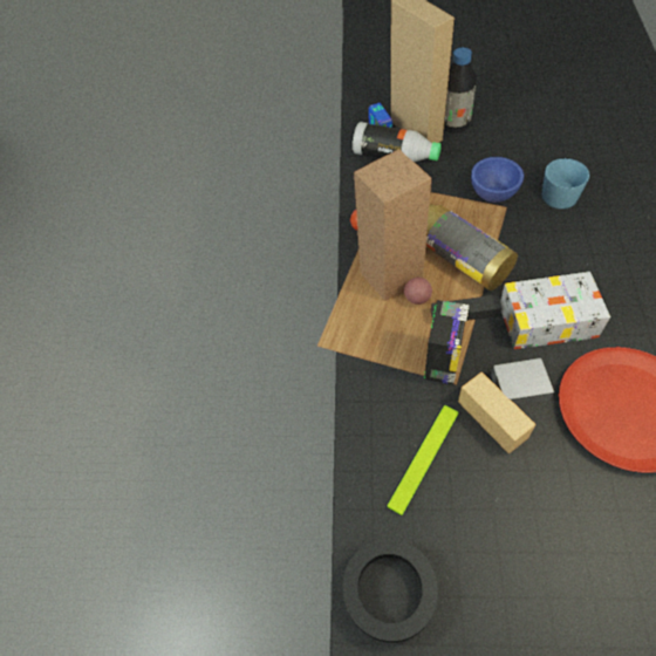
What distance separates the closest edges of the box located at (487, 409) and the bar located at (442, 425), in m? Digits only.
0.014

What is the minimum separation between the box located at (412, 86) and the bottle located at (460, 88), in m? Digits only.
0.022

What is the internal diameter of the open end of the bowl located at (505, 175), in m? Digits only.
0.076

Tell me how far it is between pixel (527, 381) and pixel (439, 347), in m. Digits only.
0.144

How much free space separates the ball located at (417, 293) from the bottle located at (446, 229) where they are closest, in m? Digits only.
0.053

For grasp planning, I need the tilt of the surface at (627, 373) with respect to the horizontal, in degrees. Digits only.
0

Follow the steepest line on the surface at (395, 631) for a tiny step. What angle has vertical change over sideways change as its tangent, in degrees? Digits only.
0

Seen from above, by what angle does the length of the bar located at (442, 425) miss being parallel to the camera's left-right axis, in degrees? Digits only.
58

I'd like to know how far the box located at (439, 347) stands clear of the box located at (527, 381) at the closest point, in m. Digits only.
0.050

